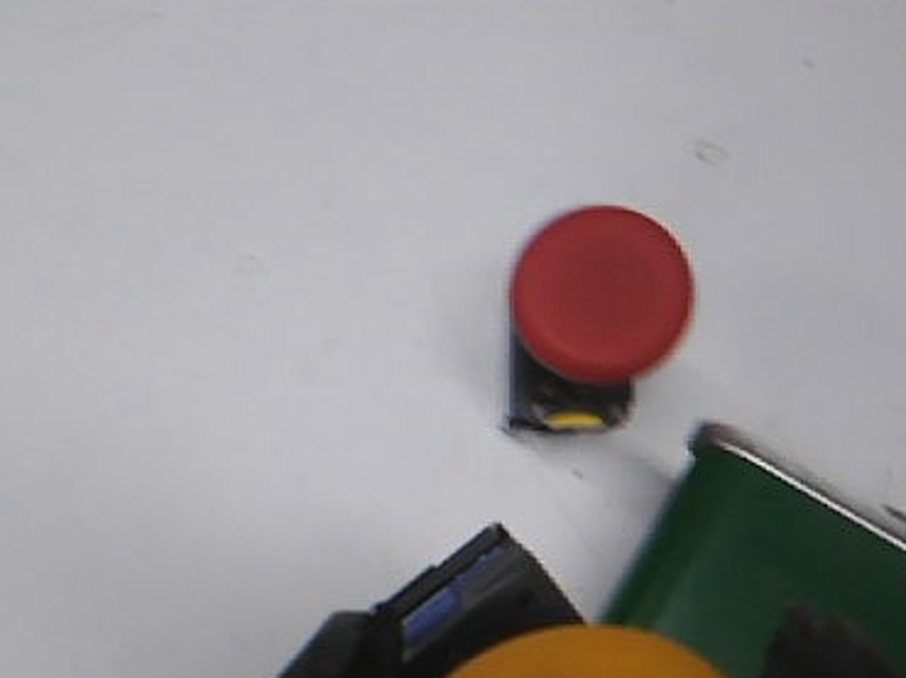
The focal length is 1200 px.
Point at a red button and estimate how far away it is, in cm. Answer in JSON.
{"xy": [601, 280], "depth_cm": 24.1}
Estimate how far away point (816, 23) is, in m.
0.345
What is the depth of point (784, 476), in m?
0.243
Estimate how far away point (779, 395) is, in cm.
32.1
